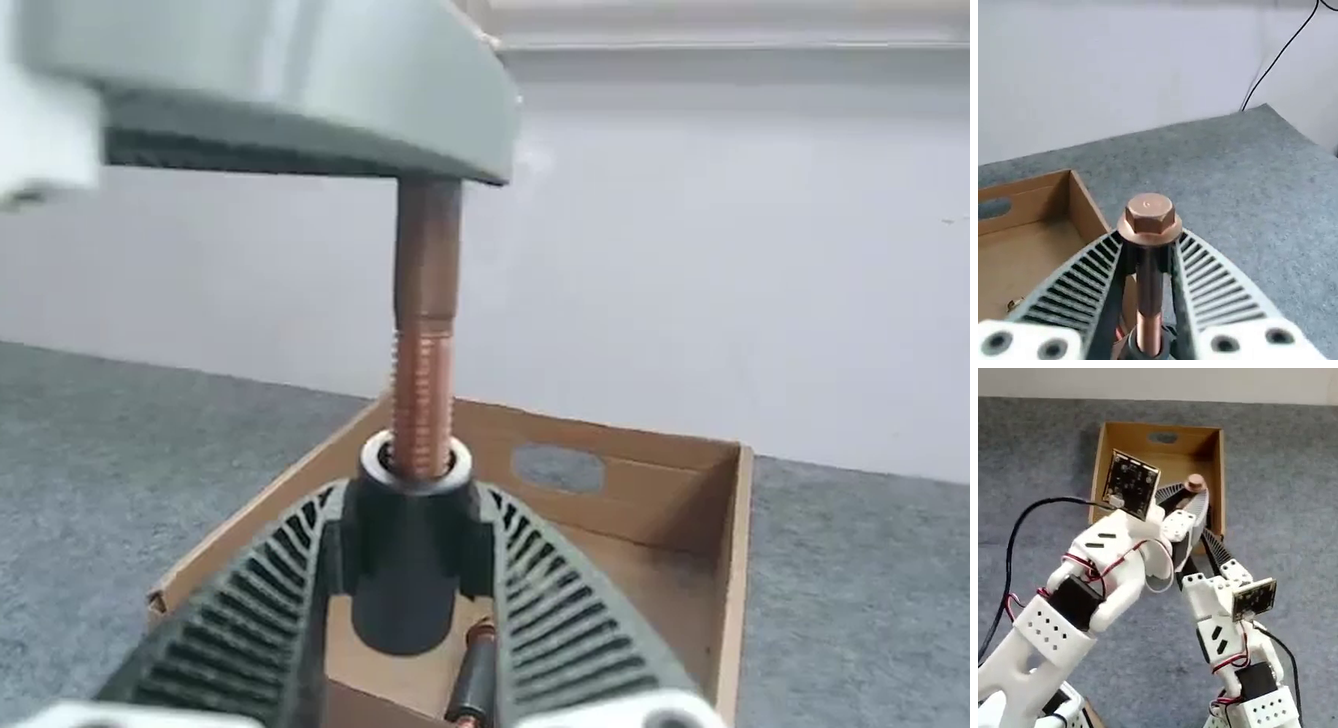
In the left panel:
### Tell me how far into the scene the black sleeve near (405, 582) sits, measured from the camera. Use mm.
117 mm.

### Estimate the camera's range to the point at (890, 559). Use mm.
363 mm.

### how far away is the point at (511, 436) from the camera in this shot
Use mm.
380 mm.

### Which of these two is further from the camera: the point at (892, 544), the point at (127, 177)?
The point at (127, 177).

